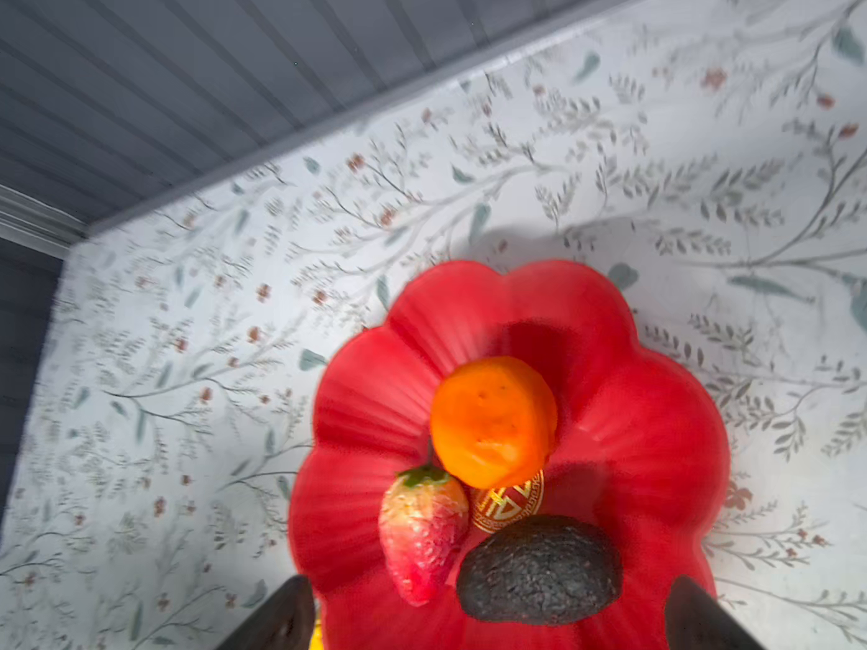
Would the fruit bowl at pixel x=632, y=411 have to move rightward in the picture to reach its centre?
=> no
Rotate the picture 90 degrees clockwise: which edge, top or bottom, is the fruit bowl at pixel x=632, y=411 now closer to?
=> bottom
